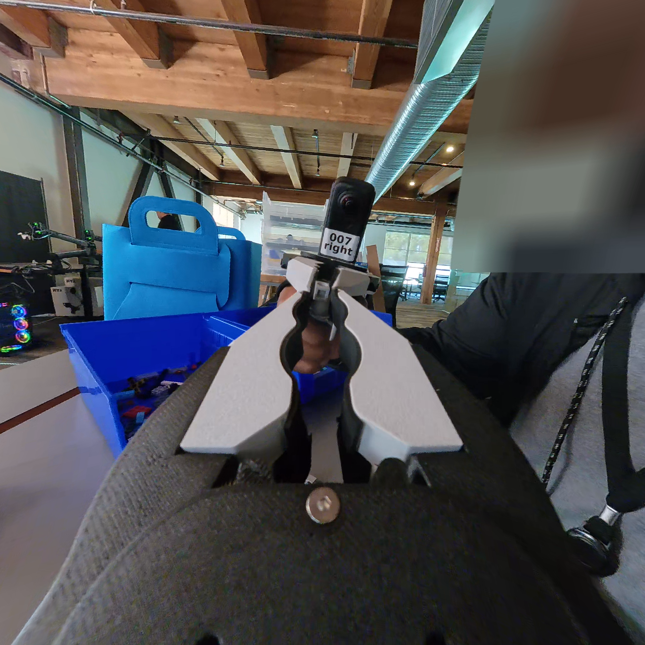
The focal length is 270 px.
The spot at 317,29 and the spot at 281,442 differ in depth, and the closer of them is the spot at 281,442.
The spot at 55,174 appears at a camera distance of 3.77 metres.
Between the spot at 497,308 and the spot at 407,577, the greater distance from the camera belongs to the spot at 497,308.
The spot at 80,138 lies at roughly 3.98 metres from the camera.
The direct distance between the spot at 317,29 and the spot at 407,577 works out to 4.15 metres.
